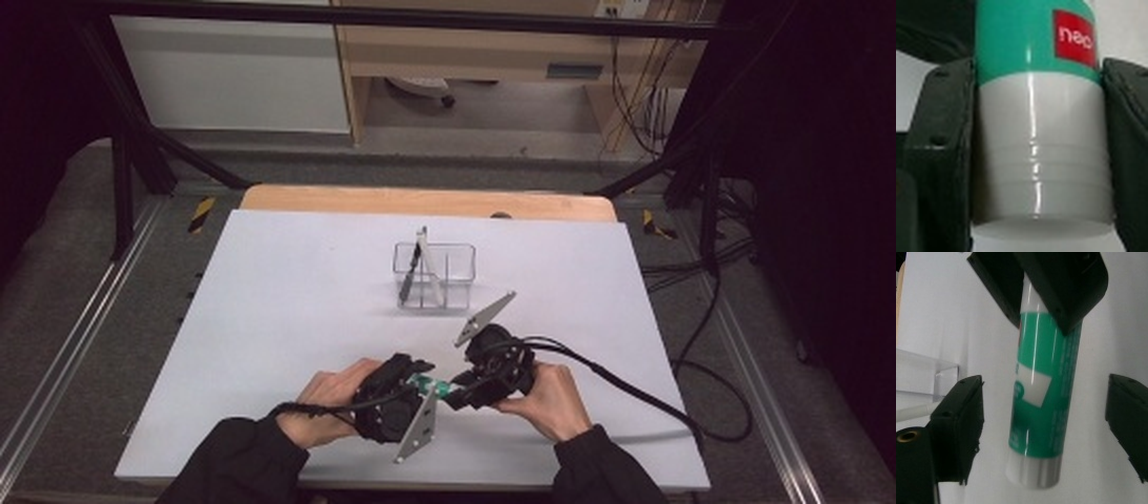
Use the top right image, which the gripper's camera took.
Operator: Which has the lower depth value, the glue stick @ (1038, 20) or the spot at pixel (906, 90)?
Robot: The glue stick @ (1038, 20)
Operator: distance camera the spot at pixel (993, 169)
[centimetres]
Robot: 7.5 centimetres
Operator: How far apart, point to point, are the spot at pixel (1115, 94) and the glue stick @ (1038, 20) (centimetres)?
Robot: 1.6 centimetres
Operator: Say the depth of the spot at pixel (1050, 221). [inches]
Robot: 2.9 inches
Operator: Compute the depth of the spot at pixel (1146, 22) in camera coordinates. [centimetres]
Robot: 18.4 centimetres
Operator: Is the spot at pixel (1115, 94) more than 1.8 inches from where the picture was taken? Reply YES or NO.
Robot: YES
